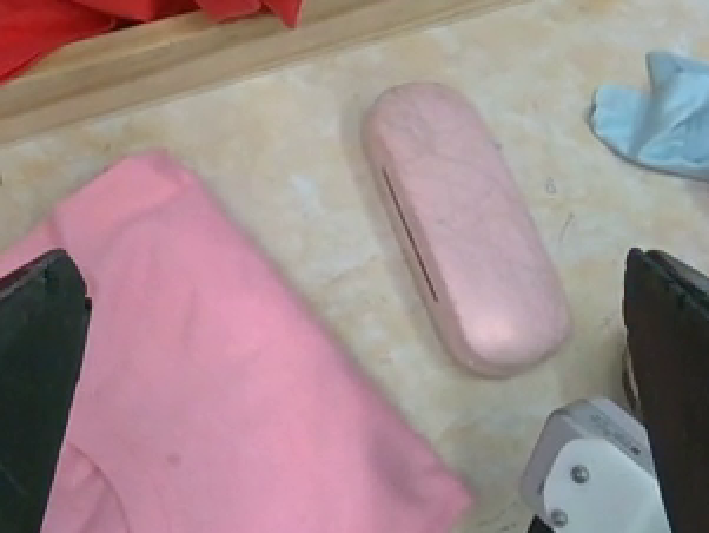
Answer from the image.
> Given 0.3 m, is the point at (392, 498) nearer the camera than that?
No
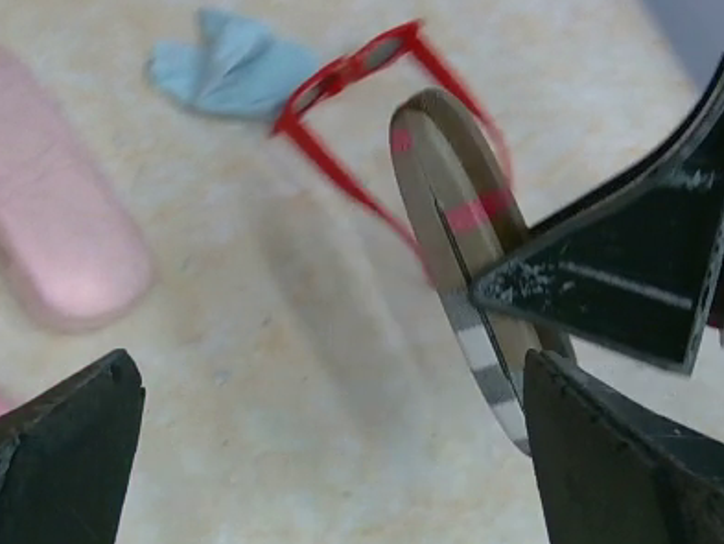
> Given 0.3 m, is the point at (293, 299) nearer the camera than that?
No
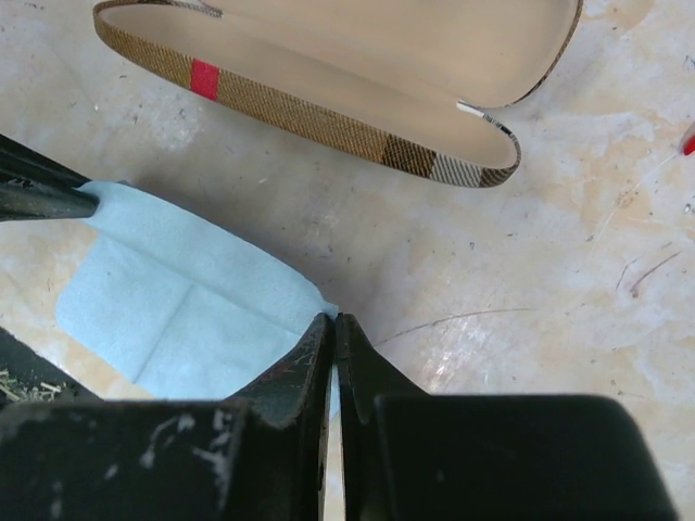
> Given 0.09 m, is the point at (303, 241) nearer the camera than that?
No
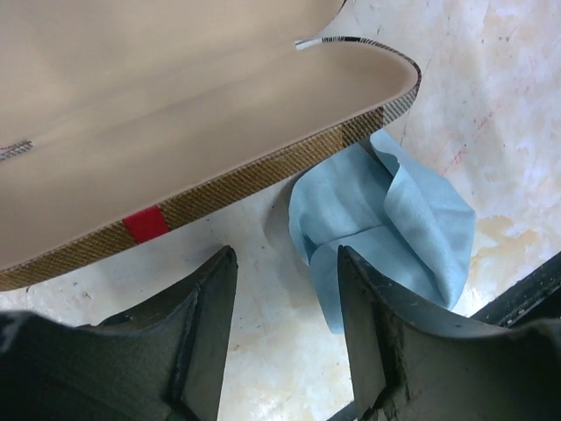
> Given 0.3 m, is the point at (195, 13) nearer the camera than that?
Yes
